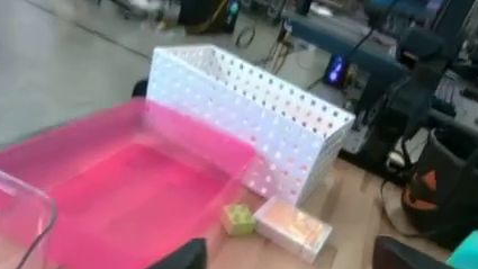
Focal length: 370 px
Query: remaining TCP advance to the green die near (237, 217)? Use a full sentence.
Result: Counting only the direction the gripper points, the green die near (237, 217) is ahead of the jaw tips by 29.8 centimetres.
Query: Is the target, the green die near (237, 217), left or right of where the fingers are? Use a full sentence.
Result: Relative to the end effector, the green die near (237, 217) falls on the left.
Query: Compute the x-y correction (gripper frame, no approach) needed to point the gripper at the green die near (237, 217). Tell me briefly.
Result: The gripper should go 3.7 centimetres left and 12.5 centimetres down.
